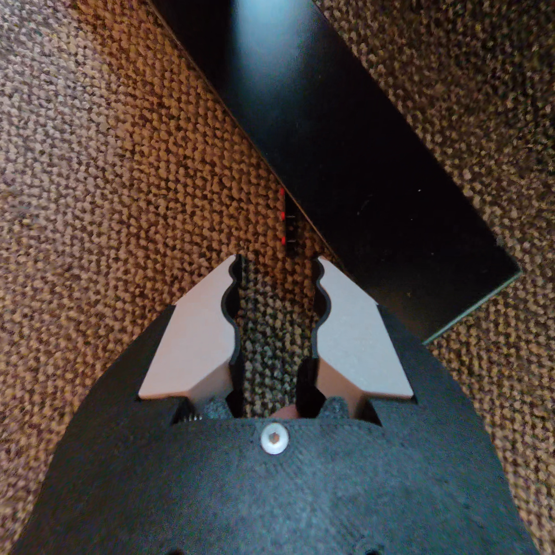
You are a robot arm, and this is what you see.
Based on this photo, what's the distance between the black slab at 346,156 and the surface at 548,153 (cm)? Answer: approx. 11.9cm
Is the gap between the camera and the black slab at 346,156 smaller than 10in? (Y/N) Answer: Y
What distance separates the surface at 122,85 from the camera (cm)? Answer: approx. 15.2cm
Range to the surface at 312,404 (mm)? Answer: approx. 134mm
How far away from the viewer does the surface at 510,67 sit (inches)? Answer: approx. 5.5in
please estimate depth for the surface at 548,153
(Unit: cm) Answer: approx. 13.6cm
